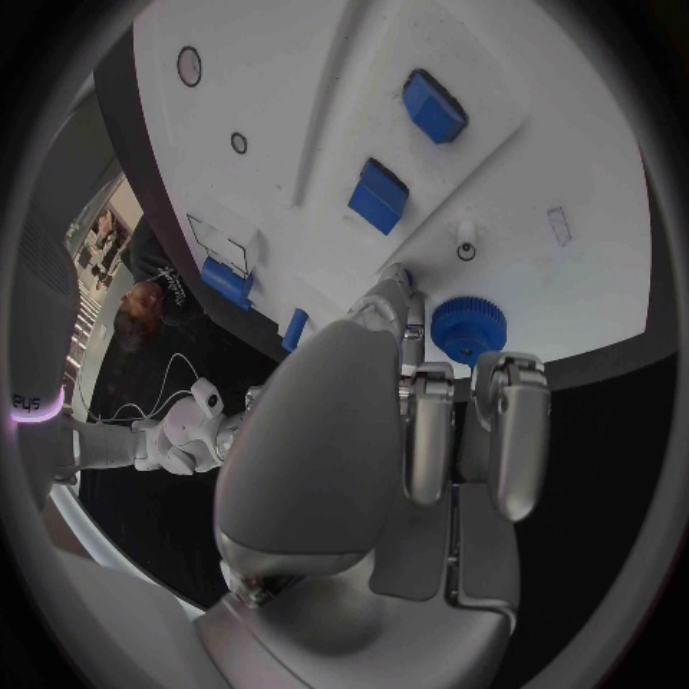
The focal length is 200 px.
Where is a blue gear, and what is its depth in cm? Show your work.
Pixel: (461, 329)
Edges: (468, 297), (468, 365)
Size in pixels = 365 - 297 = 68 px
Real size ≈ 4.6 cm
Distance = focal length · real size / size in pixels = 200 · 4.6 / 68 = 13.5 cm
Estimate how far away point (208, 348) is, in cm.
106.6
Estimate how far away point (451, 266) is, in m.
0.108
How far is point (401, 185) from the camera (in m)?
0.075
